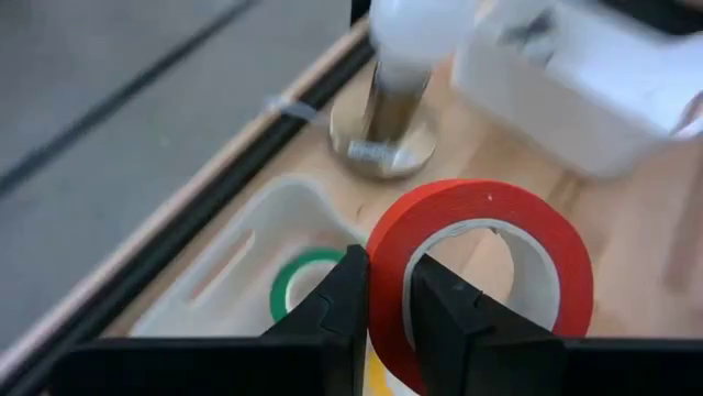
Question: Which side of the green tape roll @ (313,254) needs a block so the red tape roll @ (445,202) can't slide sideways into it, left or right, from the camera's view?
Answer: right

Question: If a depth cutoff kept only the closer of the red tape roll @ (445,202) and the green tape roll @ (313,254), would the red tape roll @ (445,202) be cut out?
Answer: no

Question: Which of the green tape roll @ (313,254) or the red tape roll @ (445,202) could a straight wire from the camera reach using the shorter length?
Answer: the red tape roll

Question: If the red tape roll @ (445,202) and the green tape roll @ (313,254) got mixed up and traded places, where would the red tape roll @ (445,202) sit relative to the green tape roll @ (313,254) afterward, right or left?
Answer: left

